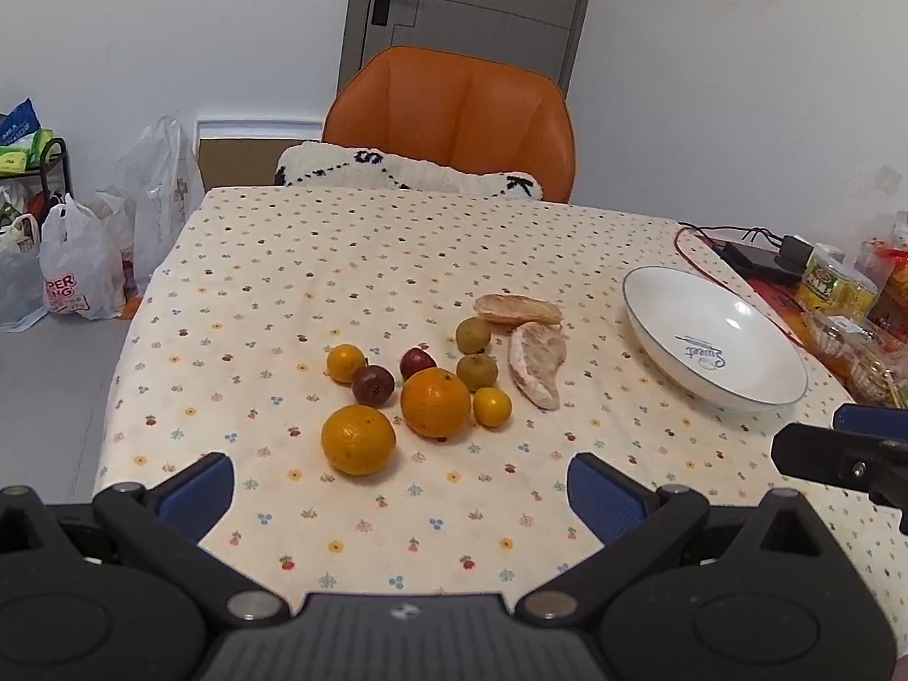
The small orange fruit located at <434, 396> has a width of 41 millimetres.
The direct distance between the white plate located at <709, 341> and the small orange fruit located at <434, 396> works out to 324 millimetres.
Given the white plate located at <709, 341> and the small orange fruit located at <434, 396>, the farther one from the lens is the white plate.
